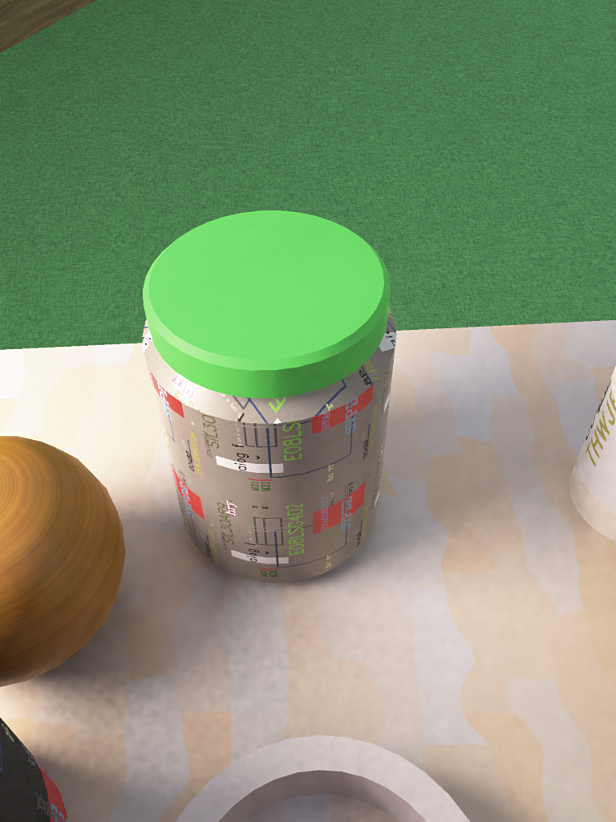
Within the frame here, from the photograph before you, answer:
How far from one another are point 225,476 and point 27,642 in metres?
0.075

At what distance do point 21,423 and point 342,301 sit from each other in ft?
0.624

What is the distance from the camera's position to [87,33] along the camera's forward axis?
2.785 m

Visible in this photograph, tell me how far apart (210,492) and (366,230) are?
5.853 feet

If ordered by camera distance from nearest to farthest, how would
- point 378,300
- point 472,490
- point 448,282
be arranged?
point 378,300 < point 472,490 < point 448,282

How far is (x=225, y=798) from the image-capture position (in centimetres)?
21.5

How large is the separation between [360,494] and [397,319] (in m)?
1.492

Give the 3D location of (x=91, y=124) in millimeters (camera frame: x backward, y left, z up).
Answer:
(-2336, 666, 884)

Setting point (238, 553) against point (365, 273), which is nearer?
point (365, 273)

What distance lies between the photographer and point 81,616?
23.3cm

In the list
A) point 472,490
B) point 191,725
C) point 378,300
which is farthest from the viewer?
point 472,490

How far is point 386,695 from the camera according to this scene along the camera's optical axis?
259 mm

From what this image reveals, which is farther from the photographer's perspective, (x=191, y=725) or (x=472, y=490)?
(x=472, y=490)

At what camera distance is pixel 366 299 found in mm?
218

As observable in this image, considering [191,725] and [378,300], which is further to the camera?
[191,725]

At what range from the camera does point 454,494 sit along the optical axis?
0.314 metres

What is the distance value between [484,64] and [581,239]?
1004mm

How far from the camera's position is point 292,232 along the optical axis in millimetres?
240

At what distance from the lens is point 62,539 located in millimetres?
227

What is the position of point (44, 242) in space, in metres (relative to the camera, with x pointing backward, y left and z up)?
(-1.931, 0.671, 0.428)

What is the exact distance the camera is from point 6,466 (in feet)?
0.763

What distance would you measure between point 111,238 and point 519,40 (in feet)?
5.645

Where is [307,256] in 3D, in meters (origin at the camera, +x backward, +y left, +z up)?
(-0.231, 0.000, 0.047)
